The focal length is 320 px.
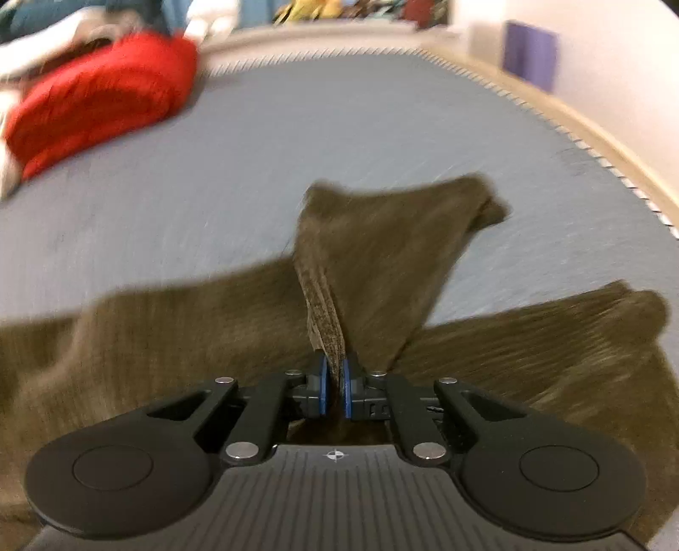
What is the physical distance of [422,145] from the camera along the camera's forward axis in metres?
0.448

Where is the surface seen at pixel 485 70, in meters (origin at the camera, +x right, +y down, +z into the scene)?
(0.437, -0.635, 0.701)

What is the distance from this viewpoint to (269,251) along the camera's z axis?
30.7cm

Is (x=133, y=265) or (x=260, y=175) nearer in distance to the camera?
(x=133, y=265)

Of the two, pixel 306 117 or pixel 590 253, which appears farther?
pixel 306 117

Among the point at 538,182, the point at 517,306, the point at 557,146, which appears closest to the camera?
the point at 517,306

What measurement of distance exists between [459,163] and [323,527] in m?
0.466

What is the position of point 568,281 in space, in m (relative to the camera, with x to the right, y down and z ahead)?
(0.241, -0.005, 0.267)

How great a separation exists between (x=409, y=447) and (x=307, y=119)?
597 millimetres

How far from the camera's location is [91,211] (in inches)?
15.82

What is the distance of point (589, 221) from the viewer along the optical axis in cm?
32.4

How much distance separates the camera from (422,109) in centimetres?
56.5

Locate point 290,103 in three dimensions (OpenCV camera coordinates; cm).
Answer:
(-10.4, -40.6, 61.8)

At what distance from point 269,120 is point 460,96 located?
1.533 feet

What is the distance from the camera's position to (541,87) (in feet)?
2.518

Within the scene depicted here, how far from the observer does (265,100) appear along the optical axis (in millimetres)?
651

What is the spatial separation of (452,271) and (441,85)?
0.715 meters

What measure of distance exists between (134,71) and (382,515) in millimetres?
852

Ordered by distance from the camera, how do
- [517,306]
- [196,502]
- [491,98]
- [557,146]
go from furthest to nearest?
[491,98], [557,146], [517,306], [196,502]

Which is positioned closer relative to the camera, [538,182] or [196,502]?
[196,502]

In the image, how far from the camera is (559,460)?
0.151ft

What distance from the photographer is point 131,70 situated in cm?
48.9

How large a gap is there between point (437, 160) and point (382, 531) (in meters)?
0.460
